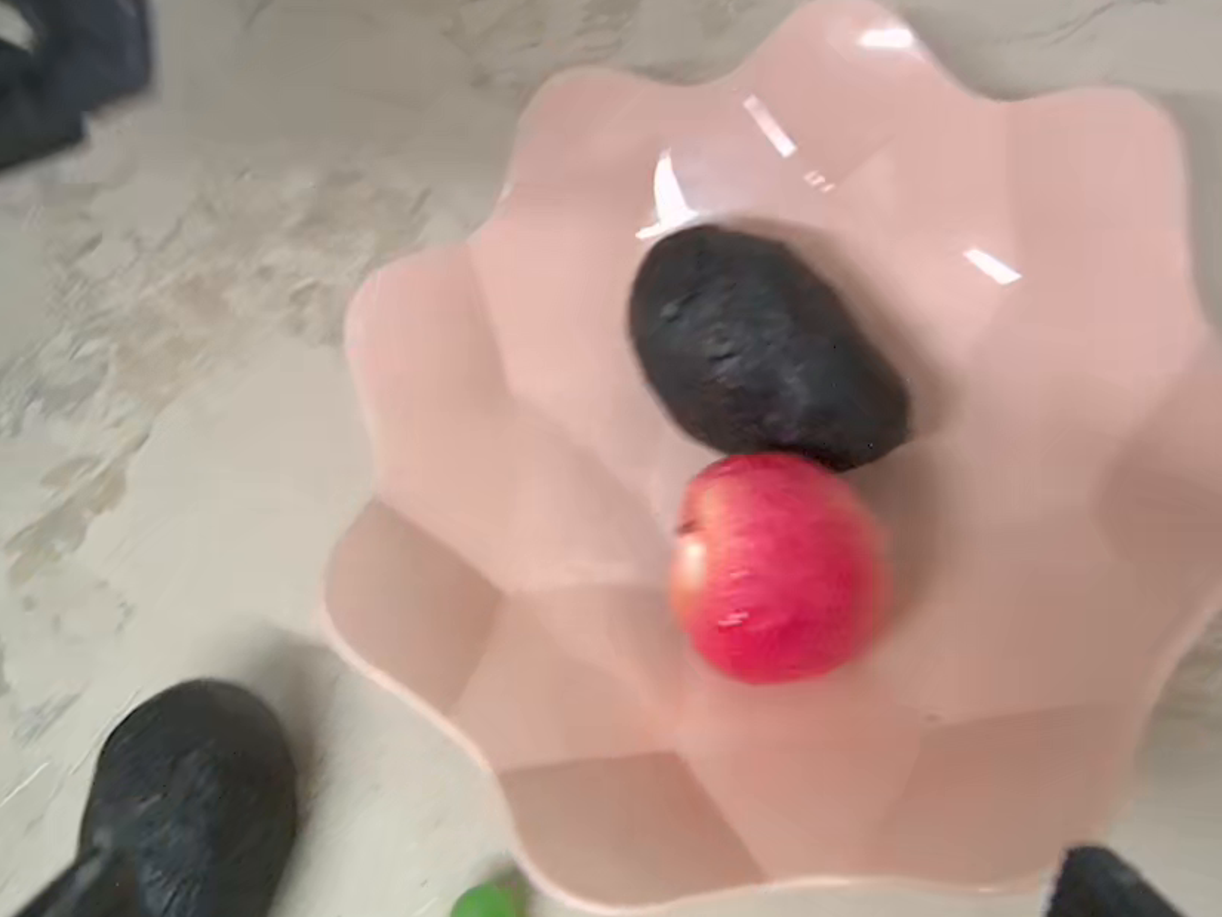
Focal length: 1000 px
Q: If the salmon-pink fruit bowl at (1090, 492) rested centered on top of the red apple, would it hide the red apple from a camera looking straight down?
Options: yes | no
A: yes
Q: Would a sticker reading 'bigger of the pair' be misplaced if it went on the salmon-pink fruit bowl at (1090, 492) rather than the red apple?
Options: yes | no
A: no
